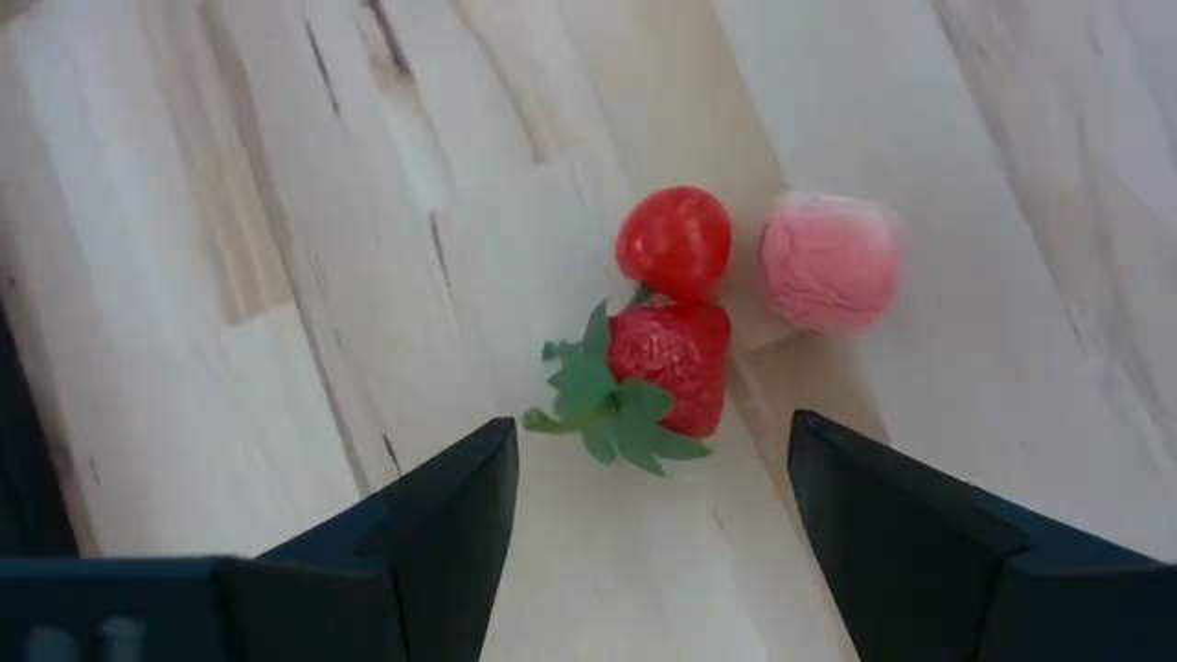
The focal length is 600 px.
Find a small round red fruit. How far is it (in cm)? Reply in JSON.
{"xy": [672, 239], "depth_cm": 12.1}
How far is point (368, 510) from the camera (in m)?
0.069
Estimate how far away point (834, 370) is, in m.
0.137
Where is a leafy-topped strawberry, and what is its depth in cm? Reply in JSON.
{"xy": [666, 368], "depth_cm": 11.6}
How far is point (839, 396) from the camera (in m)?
0.136
